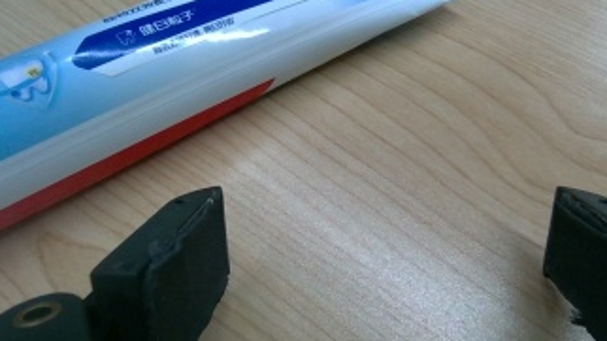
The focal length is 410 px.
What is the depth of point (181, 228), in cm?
7.0
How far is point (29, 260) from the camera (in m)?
0.112
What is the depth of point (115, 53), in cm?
10.6
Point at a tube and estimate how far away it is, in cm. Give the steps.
Position in the image: (168, 63)
Endpoints: (147, 1), (208, 122)
Size in pixels = sqrt((208 - 147)^2 + (122 - 1)^2) = 136 px
Actual size ≈ 3.7 cm
Depth = focal length * actual size / size in pixels = 410 * 3.7 / 136 = 11.2 cm
